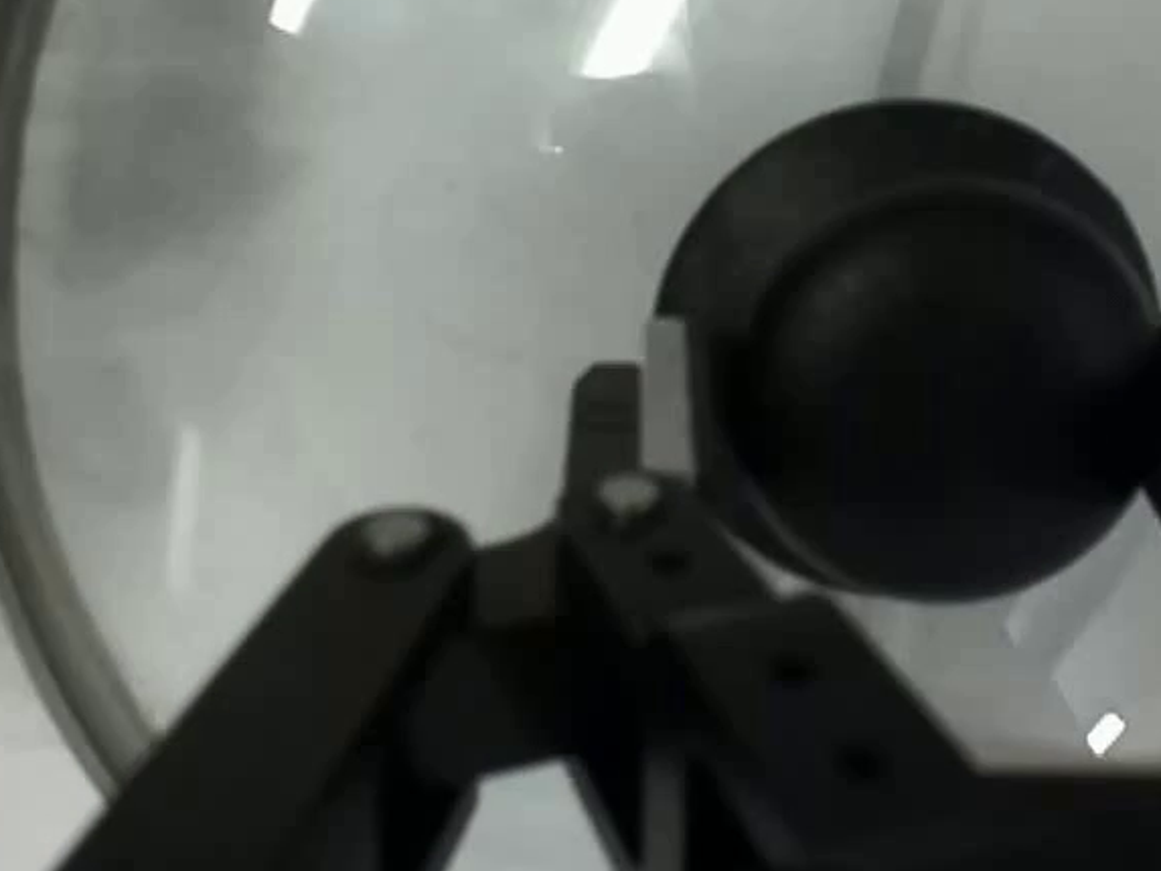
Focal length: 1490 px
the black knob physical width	0.048 m
